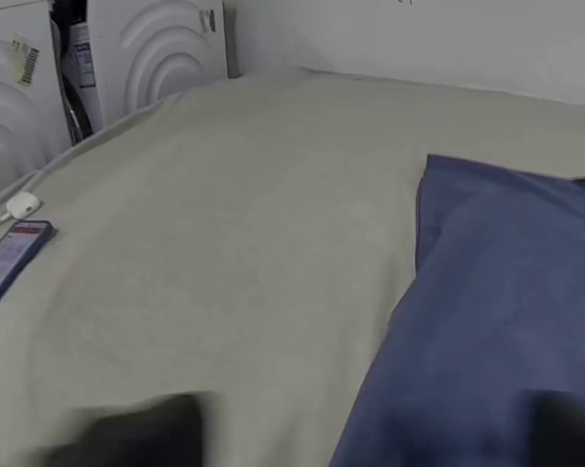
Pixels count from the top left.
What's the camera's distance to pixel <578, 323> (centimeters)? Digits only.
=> 24.3
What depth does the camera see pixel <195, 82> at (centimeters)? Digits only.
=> 119.4
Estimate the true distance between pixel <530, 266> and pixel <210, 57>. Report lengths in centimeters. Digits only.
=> 121.5
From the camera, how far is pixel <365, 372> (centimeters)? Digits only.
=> 25.8
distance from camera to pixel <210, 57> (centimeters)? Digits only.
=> 122.7
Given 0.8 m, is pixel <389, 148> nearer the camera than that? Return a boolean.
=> True
